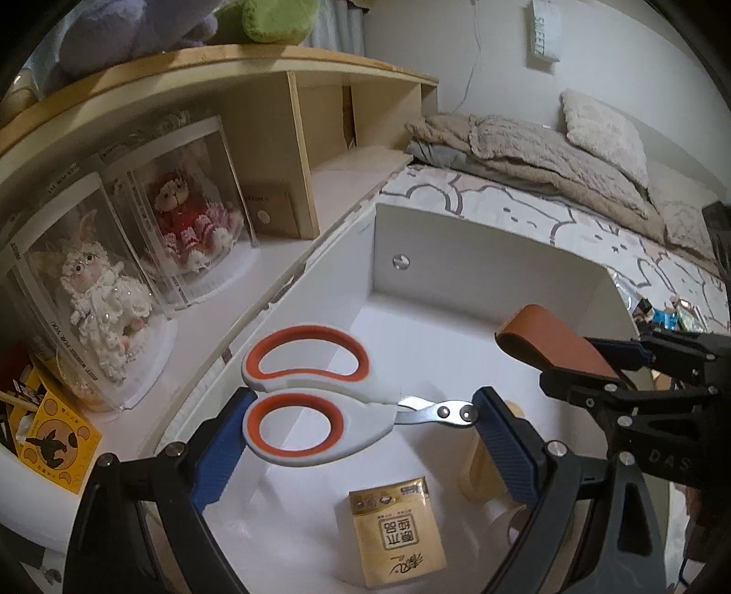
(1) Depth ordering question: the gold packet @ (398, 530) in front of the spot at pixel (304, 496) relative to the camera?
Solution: yes
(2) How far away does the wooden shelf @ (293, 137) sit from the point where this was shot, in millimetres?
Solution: 294 millimetres
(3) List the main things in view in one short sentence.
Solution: In view are scissors, a white bin, a gold pack, two boxed dolls, a shelf, a bed with pillows, and black robot grippers.
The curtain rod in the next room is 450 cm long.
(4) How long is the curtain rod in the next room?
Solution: 450 cm
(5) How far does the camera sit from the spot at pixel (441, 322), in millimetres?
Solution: 309 millimetres
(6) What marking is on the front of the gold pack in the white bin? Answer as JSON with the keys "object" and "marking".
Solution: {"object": "gold pack", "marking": "dark printed characters, some inside a square frame"}
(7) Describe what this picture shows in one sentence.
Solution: A black gripper with blue pads holds a pair of orange and white scissors over a white bin beside a shelf of dolls, with a bed behind.
